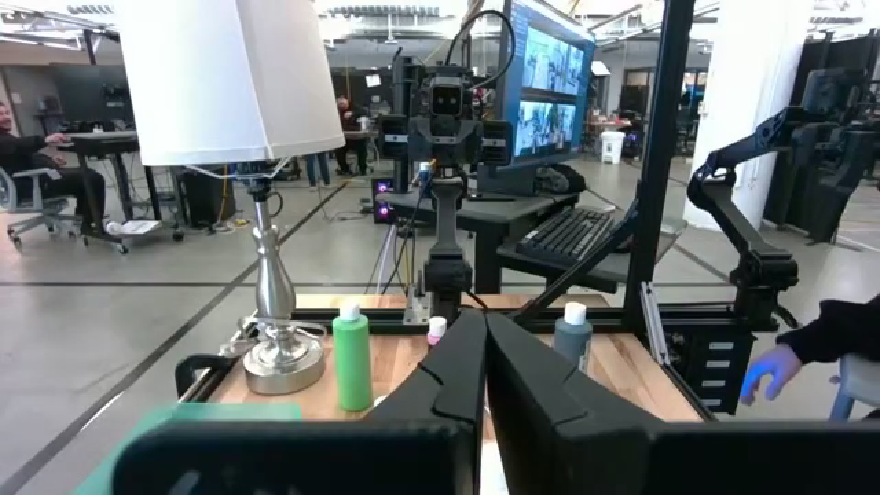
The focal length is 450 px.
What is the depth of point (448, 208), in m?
0.69
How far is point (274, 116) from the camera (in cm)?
48.4
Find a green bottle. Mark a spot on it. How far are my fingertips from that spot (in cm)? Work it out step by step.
Where the fingertips would meet: at (485, 329), depth ≈ 11.0 cm
Green bottle: at (349, 323), depth ≈ 54.8 cm
Forward = object depth − fingertip depth = 54.8 − 11.0 = 43.8 cm
Right of the fingertips ≈ -12.6 cm
Down from the fingertips ≈ 6.9 cm
Distance = √(forward² + right² + down²) = √(43.8² + (-12.6)² + 6.9²) = 46.1 cm
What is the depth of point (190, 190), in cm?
356.9
